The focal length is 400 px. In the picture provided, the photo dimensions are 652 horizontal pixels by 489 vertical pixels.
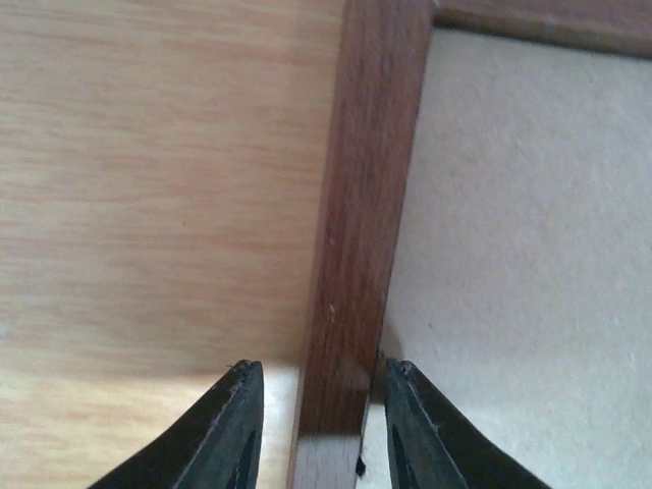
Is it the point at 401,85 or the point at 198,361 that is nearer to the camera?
the point at 401,85

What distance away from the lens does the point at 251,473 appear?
89 millimetres

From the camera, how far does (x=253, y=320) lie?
0.329 feet

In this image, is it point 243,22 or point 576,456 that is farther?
point 576,456

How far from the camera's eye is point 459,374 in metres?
0.098

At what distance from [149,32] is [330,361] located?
80mm

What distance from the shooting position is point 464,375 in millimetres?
98

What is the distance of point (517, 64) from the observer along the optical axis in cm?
8.3

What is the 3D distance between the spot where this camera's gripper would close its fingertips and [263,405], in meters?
0.019

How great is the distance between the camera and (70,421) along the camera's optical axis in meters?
0.104

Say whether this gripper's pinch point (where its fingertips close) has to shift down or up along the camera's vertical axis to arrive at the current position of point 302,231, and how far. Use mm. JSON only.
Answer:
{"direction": "up", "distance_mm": 36}

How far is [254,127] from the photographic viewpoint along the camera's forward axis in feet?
0.293

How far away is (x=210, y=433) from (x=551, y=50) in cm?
9.8

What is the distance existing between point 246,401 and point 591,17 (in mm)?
105

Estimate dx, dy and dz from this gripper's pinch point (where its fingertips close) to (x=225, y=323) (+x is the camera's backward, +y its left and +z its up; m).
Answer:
(-0.005, 0.025, 0.013)

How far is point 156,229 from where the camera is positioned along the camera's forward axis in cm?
9.3

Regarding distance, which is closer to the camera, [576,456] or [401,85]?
[401,85]

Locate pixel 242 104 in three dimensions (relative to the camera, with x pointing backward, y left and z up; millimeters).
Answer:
(-88, 18, 30)

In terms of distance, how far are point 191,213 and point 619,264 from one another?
0.102 metres

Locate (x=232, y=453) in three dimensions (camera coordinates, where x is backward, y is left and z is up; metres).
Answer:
(-0.075, 0.017, -0.040)

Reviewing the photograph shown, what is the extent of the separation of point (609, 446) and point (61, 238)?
148 mm

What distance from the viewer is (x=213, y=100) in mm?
87

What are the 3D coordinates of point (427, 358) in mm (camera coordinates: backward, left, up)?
(-96, -25, -28)

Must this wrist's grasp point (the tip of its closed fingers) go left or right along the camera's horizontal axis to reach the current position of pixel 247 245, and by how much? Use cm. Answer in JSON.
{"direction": "left", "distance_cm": 1.9}

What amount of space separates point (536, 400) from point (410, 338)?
3.8 cm
